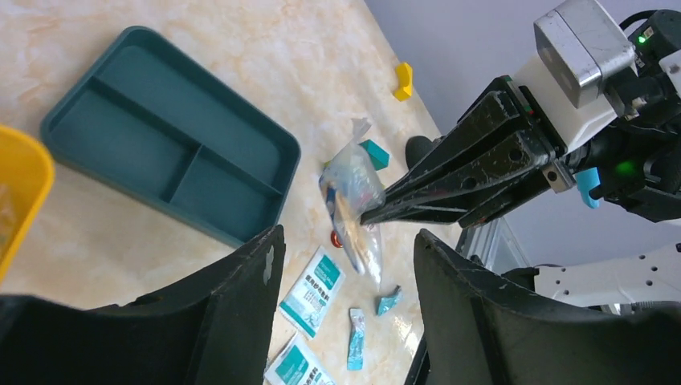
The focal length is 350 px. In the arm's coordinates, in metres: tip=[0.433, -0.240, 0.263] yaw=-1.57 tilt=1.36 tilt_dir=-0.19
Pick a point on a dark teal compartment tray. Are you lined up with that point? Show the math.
Dark teal compartment tray: at (149, 127)
Where the gripper would land if it went straight down: (170, 292)
Error right in the image ≈ -0.052 m
Error up in the image ≈ 0.151 m
Image right, in the arm's axes = (cos(yaw), sin(yaw)) = (cos(-1.57), sin(-1.57)) = (0.001, -1.000)
Image up, in the arm's axes = (-sin(yaw), cos(yaw)) = (1.000, 0.001)
Move = error right × image right + error up × image up = -0.052 × (0.001, -1.000) + 0.151 × (1.000, 0.001) = (0.151, 0.052) m
New position = tip + move = (0.433, -0.240) + (0.151, 0.052) = (0.584, -0.188) m
Distance to move = √(0.151² + 0.052²) = 0.160 m
Lined up (within 0.02 m)? 0.160 ≥ 0.02, so no
